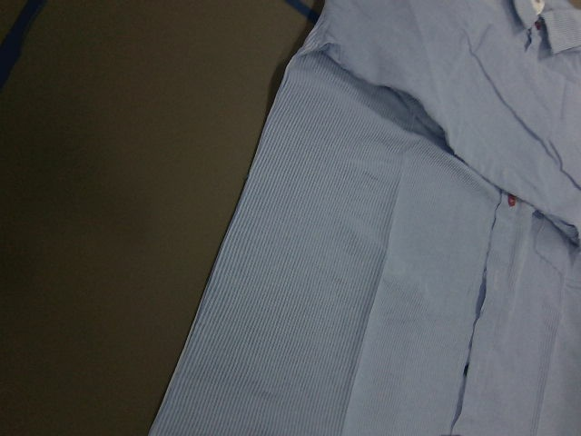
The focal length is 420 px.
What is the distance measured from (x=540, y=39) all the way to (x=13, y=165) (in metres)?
0.56

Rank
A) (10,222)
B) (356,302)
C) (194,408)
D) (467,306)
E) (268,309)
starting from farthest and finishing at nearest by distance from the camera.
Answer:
(467,306) → (356,302) → (268,309) → (194,408) → (10,222)

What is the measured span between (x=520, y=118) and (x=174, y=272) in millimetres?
408

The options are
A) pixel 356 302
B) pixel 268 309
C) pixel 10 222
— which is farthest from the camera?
pixel 356 302

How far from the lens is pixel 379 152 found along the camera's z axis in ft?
1.16

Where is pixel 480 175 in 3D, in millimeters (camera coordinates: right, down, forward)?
(188, -44, 419)

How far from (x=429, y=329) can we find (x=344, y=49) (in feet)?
0.81

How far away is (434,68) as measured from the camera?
1.295ft

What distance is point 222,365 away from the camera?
0.890 feet

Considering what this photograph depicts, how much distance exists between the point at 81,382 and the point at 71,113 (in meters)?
0.15

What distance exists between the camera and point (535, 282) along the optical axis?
0.44 m

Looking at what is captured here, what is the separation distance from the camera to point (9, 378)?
214 millimetres

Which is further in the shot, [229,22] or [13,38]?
[229,22]

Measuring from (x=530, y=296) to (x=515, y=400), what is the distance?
104 mm

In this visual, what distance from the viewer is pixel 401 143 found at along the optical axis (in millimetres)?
368

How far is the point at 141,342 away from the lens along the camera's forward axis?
0.25 metres

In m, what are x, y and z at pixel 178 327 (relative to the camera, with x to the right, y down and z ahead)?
(-0.069, 0.066, 0.260)

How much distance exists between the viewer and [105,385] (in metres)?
0.24

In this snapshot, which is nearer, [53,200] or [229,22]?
[53,200]

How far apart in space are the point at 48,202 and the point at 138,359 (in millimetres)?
102

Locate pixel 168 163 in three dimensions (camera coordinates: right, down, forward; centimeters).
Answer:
(-7.7, -3.6, 26.5)

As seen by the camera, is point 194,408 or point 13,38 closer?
point 13,38

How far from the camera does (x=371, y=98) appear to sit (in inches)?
14.03
